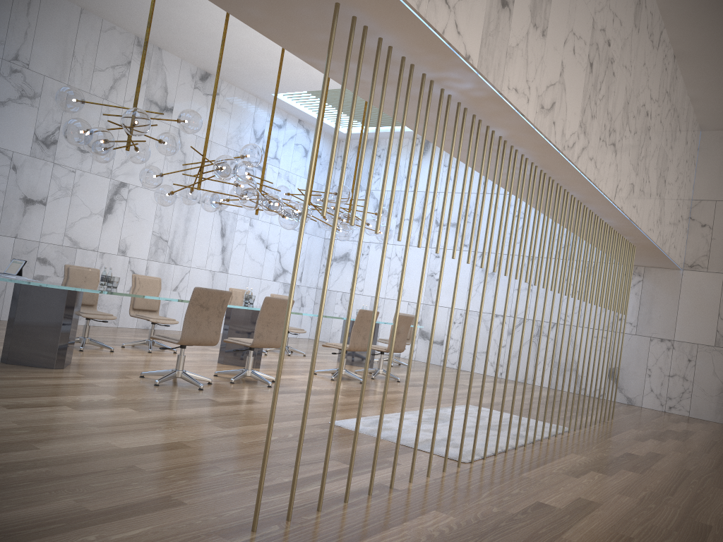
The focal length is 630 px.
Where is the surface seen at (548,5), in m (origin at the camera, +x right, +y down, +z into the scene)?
(1.31, -1.86, 4.39)

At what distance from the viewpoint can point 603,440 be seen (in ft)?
22.4

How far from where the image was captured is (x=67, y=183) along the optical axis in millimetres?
9956

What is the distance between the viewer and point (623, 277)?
843cm

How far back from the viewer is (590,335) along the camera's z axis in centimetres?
1171

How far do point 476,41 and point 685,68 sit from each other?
21.9ft

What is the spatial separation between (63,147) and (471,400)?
7.33m

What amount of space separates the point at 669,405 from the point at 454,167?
6361 millimetres

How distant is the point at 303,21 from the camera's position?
10.8 ft

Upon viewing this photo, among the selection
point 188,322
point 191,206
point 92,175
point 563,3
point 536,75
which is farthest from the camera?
point 191,206

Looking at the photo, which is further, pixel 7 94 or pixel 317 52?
pixel 7 94

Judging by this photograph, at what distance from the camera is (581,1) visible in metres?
4.98

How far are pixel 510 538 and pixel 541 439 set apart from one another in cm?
310

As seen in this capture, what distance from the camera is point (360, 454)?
4.51 metres

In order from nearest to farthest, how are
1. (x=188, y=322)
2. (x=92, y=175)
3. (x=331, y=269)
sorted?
(x=188, y=322) < (x=92, y=175) < (x=331, y=269)

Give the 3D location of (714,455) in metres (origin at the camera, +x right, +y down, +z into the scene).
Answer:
(3.91, 2.05, 6.94)

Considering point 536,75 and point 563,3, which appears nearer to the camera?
point 536,75

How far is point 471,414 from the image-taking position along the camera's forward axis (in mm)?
7082

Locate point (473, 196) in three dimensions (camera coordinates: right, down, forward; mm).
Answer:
(2395, -1594, 13398)

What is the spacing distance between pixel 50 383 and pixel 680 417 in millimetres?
9529

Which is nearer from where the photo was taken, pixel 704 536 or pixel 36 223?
pixel 704 536

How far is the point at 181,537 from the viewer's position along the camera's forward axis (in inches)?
103

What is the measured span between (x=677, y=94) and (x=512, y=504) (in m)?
7.30
